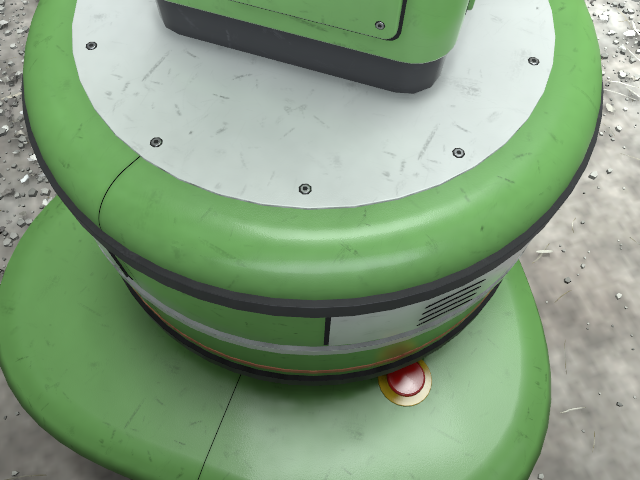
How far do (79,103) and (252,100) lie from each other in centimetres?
10.1

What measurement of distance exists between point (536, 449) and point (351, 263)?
30.5cm

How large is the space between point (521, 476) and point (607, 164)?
0.638 meters

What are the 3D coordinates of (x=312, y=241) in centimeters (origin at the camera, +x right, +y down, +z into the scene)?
(-0.4, 0.1, 29.0)

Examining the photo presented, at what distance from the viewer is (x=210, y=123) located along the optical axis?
0.321m

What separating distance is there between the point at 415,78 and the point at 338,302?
135 millimetres

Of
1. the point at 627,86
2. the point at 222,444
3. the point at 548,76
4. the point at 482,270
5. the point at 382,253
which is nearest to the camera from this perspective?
the point at 382,253

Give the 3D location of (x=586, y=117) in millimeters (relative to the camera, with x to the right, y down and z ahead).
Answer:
(161, -74, 338)

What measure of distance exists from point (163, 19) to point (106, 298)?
11.11 inches

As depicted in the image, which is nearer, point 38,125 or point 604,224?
point 38,125

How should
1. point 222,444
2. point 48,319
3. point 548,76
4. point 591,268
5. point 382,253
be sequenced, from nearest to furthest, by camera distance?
point 382,253 → point 548,76 → point 222,444 → point 48,319 → point 591,268

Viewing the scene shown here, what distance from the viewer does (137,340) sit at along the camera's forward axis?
51.0 cm

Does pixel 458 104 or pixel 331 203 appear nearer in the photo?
pixel 331 203

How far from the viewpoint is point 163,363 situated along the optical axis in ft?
1.641

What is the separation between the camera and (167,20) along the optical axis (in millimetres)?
347

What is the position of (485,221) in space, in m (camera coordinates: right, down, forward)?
(0.089, -0.010, 0.303)

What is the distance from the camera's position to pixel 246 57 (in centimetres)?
34.5

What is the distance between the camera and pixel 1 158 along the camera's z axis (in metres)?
0.916

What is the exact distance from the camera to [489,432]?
0.477 meters

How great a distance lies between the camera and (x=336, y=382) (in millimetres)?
457

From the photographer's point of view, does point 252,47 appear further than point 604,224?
No

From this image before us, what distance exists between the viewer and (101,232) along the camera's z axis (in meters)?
0.322

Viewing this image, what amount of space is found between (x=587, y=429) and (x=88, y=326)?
2.043 ft
